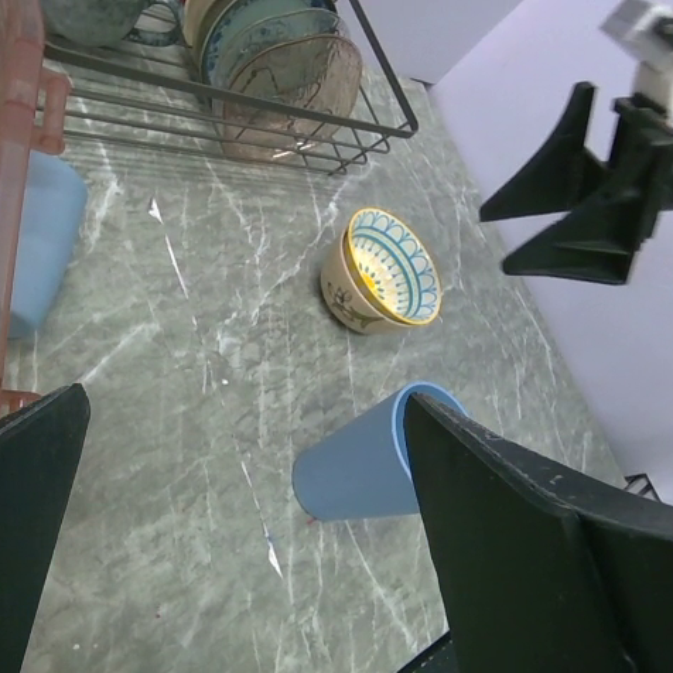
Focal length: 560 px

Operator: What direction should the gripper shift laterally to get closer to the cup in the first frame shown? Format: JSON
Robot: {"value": "left"}
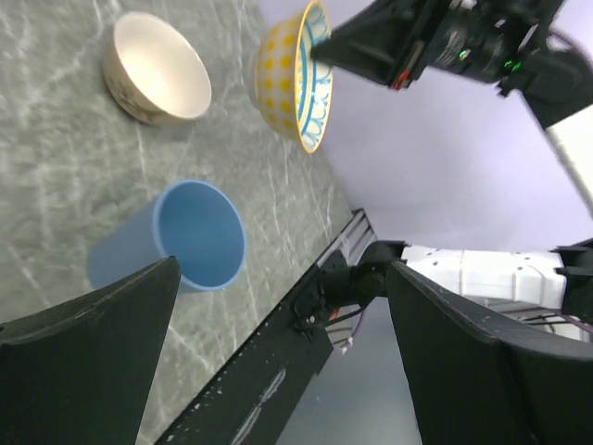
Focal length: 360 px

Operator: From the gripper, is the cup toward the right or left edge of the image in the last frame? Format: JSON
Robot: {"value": "left"}
